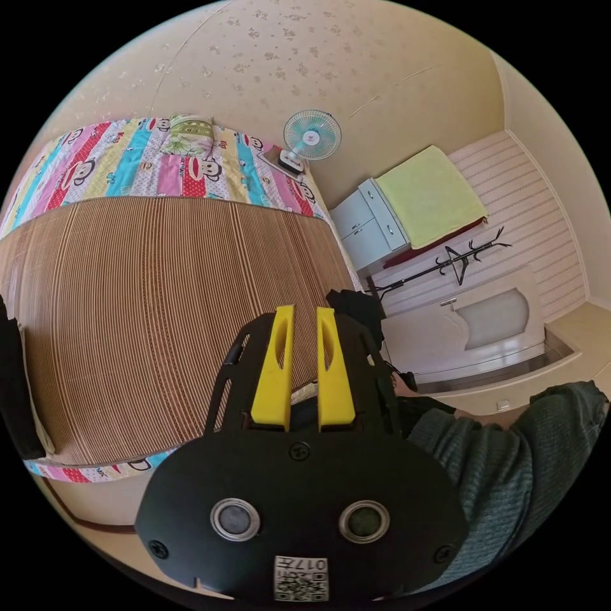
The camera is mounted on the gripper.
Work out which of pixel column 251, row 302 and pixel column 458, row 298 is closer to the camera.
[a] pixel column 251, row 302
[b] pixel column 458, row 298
a
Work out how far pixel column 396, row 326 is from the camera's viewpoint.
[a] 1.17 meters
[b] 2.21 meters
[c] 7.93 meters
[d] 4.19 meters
b
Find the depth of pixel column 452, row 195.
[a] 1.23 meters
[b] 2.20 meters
a
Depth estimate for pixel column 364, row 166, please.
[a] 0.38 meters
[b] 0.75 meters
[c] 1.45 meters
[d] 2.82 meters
c
